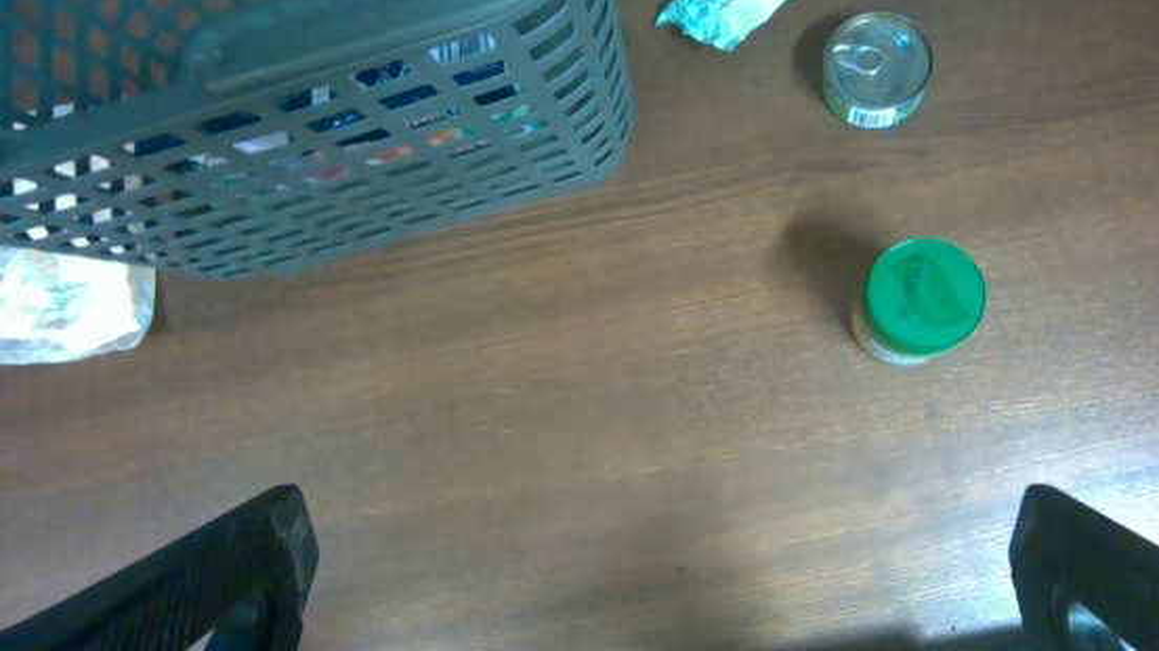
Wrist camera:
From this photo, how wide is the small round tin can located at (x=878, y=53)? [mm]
The true width of the small round tin can located at (x=878, y=53) is 73 mm.
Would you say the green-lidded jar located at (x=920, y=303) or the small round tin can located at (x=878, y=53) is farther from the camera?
Comparing the small round tin can located at (x=878, y=53) and the green-lidded jar located at (x=920, y=303), the more distant object is the small round tin can.
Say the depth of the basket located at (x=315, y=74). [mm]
The z-distance from the camera to the basket located at (x=315, y=74) is 246 mm.
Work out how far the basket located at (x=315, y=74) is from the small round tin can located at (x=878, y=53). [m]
The direct distance between the basket located at (x=315, y=74) and the small round tin can located at (x=878, y=53) works out to 0.371 m.
